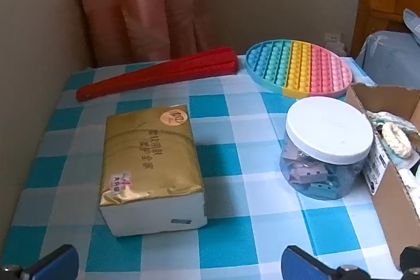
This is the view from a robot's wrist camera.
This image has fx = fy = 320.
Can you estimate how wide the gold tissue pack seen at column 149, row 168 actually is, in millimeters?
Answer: It measures about 90 mm.
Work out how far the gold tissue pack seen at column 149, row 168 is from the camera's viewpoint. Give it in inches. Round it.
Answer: About 11 in.
